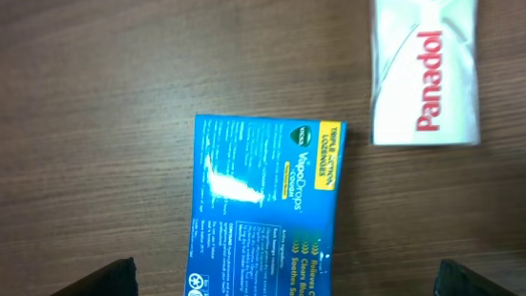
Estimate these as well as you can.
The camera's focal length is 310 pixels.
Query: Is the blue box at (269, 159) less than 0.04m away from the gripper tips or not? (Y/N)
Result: N
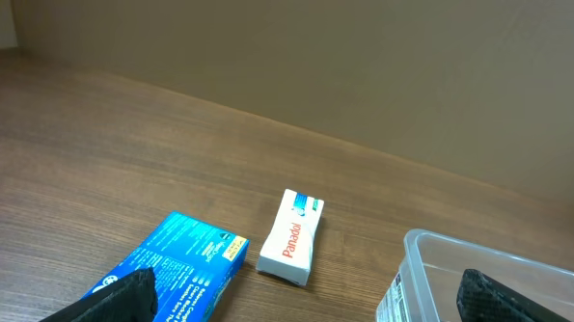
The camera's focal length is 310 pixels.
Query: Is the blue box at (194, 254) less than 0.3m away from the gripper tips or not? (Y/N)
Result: Y
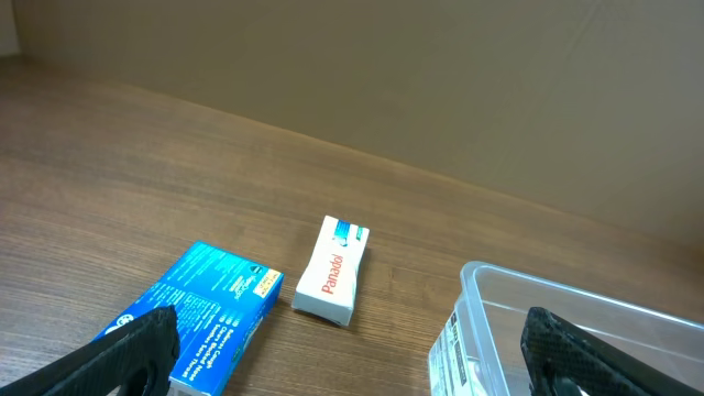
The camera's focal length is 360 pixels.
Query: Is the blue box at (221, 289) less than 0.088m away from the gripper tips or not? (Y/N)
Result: N
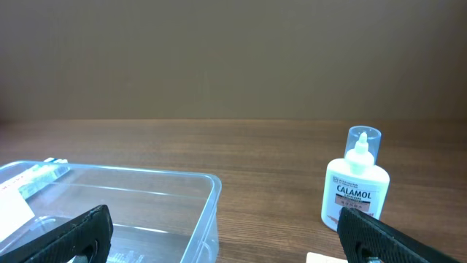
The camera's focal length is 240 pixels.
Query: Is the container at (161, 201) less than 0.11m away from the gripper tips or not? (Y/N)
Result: N
